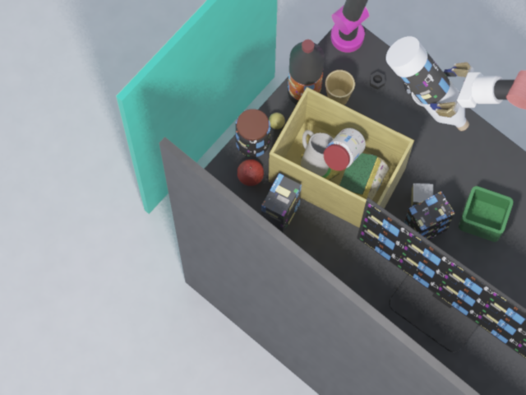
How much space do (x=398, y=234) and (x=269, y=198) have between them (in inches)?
14.36

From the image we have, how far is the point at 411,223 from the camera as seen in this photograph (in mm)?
3689

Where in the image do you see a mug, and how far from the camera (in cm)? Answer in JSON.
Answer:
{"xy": [316, 152], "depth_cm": 365.0}

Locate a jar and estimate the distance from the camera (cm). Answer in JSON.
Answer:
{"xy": [252, 132], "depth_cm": 372.0}

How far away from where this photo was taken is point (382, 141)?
12.197 feet

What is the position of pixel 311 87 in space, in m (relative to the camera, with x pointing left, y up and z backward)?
(-0.126, 0.283, -3.764)

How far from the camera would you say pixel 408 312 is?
371.0 centimetres

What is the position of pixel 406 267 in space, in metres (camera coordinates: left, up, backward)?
(-0.357, -0.175, -3.629)

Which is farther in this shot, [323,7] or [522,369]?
[323,7]

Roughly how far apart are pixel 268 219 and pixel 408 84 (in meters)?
0.525

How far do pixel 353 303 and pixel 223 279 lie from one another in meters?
0.921

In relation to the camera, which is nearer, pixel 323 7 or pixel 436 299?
pixel 436 299

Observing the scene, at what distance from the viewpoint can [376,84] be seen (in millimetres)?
3885

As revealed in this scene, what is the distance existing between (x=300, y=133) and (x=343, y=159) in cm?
30.7

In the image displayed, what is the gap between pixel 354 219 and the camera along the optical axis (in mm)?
3744

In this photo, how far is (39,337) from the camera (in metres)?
4.587

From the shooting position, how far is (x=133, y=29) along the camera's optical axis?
4.905m

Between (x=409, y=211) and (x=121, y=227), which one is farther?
(x=121, y=227)

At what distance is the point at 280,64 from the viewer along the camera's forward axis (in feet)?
15.974
